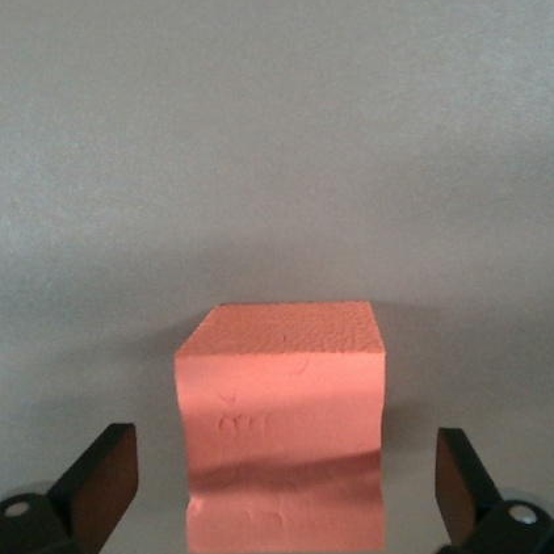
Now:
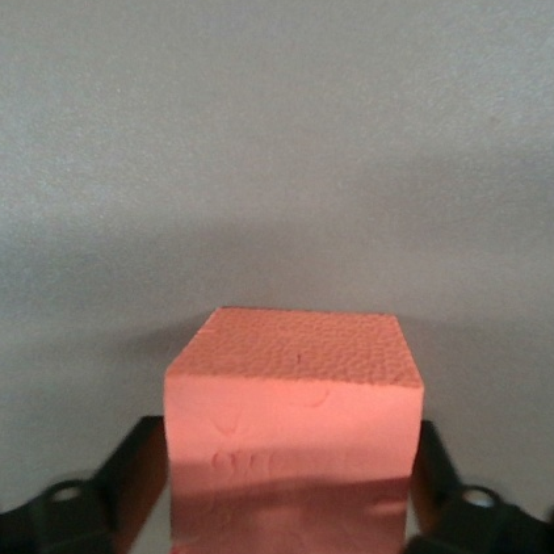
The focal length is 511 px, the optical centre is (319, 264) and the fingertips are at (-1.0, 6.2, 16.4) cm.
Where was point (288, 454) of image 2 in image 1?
[280, 415]
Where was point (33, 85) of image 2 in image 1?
[45, 126]
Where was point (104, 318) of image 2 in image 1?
[118, 321]
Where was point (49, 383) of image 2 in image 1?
[73, 382]
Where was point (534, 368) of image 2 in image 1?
[494, 338]
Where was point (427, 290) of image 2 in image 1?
[395, 277]
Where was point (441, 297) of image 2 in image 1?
[408, 282]
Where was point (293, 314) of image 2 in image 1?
[280, 306]
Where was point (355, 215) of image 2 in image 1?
[328, 218]
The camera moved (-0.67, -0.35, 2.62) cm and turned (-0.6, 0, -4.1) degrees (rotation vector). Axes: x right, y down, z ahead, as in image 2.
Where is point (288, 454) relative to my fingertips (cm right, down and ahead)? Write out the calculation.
In image 1: (280, 415)
Lens distortion: small
Corrected for the turn = (280, 415) rotated by (0.6, 0, 4.1) degrees = (270, 406)
Disparity in y = 406 - 454 = -48 px
Pixels from centre = 406 - 264 = 142 px
Depth = (focal length × move down - pixels from centre × move ahead) / disparity = (511 × (-0.35) - 142 × 2.62) / (-48) = (-178.85 - 372.04) / (-48) = -550.89 / (-48) = 11.5 cm
Right of the camera = (x - centre x) × depth / focal length = (288 - 319) × 11.5 / 511 = -0.7 cm
Down from the camera = (y - centre y) × depth / focal length = (454 - 264) × 11.5 / 511 = 4.3 cm
From the fingertips = (right, down, depth) - fingertips = (-0.7, 4.3, 11.5) - (-1.0, 6.2, 16.4) = (0.3, -1.9, -4.9) cm
Between the fingers? no
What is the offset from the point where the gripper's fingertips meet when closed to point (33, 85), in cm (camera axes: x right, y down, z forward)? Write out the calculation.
In image 1: (45, 126)
Lens distortion: small
Corrected for the turn = (45, 126) rotated by (0.6, 0, 4.1) degrees = (55, 101)
Disparity in x = 55 - 33 = 22 px
Pixels from centre = 55 - 319 = -264 px
Depth = (focal length × move right - pixels from centre × move ahead) / disparity = (511 × (-0.67) - (-264) × 2.62) / 22 = (-342.37 - (-691.68)) / 22 = 349.31 / 22 = 15.9 cm
Right of the camera = (x - centre x) × depth / focal length = (33 - 319) × 15.9 / 511 = -8.9 cm
Down from the camera = (y - centre y) × depth / focal length = (85 - 264) × 15.9 / 511 = -5.6 cm
From the fingertips = (right, down, depth) - fingertips = (-8.9, -5.6, 15.9) - (-1.0, 6.2, 16.4) = (-7.9, -11.8, -0.5) cm
Between the fingers? no
